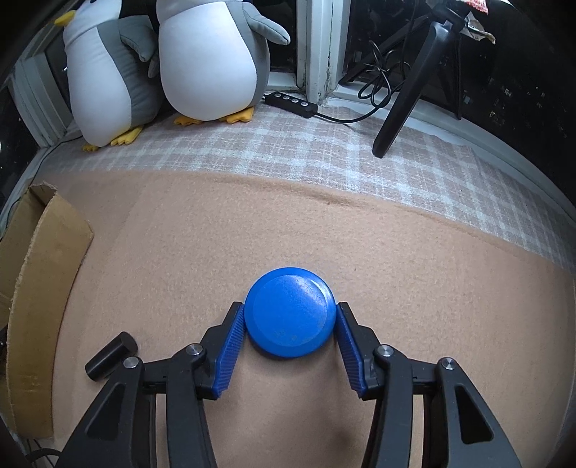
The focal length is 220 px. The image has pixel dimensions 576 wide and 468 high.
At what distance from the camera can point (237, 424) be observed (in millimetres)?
97

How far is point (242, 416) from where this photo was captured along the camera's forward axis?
0.099 m

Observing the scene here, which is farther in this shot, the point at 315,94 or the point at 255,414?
the point at 315,94

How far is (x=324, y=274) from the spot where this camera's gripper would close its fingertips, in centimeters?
3.1

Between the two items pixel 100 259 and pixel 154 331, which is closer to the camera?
pixel 154 331

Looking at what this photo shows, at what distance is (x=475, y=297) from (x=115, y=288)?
279 mm

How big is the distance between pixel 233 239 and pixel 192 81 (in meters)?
0.169

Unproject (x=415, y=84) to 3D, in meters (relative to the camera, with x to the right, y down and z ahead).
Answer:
(0.109, -0.143, 0.127)

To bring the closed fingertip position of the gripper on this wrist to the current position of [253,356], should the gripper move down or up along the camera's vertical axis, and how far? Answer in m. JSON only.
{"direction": "down", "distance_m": 0.024}

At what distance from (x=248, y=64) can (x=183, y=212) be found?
0.157 metres

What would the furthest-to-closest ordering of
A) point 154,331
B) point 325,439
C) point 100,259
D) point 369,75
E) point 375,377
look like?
point 369,75 > point 100,259 > point 154,331 > point 325,439 > point 375,377

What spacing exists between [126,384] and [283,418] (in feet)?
0.283

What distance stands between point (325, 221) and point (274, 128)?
12.7 cm

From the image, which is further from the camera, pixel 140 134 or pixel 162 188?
pixel 140 134

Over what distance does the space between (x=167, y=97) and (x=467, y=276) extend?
348 mm

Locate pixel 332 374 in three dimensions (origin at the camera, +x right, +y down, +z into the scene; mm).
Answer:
(25, 71, 110)

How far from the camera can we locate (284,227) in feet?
0.497

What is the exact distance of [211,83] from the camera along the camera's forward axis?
162 mm

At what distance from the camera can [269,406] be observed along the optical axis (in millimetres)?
102

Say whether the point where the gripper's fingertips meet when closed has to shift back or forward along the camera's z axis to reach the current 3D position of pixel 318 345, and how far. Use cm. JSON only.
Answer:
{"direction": "back", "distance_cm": 2.5}

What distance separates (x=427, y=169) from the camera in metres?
0.185

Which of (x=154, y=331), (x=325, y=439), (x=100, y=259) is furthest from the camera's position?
(x=100, y=259)

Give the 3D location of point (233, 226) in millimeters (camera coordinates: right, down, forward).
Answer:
(-39, -16, 153)

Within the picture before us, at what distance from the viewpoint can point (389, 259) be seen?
5.52 inches

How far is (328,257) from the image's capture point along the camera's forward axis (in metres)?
0.142

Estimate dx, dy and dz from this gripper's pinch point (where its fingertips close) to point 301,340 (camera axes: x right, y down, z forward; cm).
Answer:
(0.5, 0.8, -2.5)

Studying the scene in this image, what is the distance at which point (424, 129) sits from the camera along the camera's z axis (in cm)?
22.0
